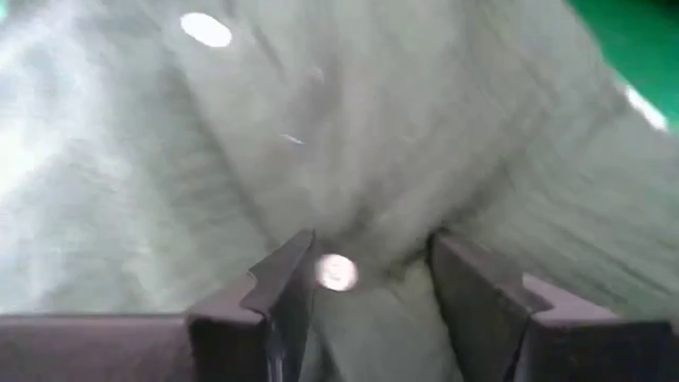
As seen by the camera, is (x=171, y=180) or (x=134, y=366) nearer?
(x=134, y=366)

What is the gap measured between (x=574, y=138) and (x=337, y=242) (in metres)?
0.084

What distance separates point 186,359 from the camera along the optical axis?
0.035 m

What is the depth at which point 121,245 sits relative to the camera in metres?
0.127

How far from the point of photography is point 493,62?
0.117 meters

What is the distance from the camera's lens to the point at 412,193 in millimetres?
110

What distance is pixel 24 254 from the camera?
0.131 metres

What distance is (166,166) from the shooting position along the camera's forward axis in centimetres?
13.0

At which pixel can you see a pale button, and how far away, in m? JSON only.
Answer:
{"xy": [338, 272], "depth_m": 0.107}

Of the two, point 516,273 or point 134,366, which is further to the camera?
point 516,273

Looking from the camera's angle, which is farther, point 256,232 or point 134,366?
point 256,232

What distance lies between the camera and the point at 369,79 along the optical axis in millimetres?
118

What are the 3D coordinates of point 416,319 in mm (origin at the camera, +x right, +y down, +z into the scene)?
(22, 37, 100)

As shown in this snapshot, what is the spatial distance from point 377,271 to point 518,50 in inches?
3.50

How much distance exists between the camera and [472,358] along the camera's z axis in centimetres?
8.0

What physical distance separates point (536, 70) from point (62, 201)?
184mm

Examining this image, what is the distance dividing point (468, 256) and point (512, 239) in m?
0.035

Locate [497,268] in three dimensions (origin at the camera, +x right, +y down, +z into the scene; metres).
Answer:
(0.035, 0.017, 0.075)
